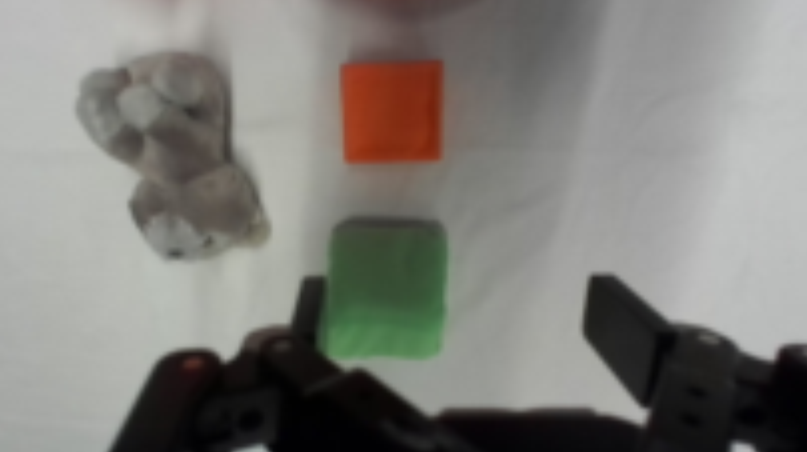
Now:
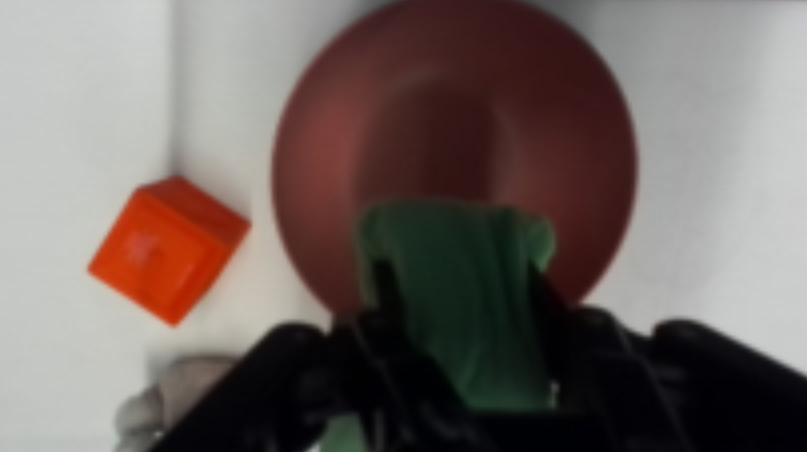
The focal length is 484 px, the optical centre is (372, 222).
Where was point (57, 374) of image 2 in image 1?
[27, 83]
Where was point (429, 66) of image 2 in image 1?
out of view
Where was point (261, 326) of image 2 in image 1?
[232, 30]
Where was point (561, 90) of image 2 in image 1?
out of view
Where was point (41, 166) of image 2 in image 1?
out of view
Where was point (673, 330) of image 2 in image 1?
on the gripper
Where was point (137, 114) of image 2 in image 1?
out of view
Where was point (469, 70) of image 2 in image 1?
out of view
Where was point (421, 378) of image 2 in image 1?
on the gripper
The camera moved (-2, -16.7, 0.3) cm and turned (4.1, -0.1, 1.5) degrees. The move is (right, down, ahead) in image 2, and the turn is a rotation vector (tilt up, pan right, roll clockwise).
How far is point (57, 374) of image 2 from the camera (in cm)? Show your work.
Match in image 1: (27, 83)
Lens distortion: small
Corrected for the turn = (27, 83) rotated by (-4.1, 0.1, -1.5) degrees = (31, 129)
Disparity in y = 129 - 374 = -245 px
Pixels from centre = 129 - 222 = -93 px
Depth = (focal length * move down - pixels from centre * move ahead) / disparity = (484 * (-16.7) - (-93) * 0.3) / (-245) = (-8082.8 - (-27.9)) / (-245) = -8054.9 / (-245) = 32.9 cm
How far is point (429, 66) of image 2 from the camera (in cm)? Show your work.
Match in image 1: out of view, so can't triangulate
Depth ~ 27.3 cm
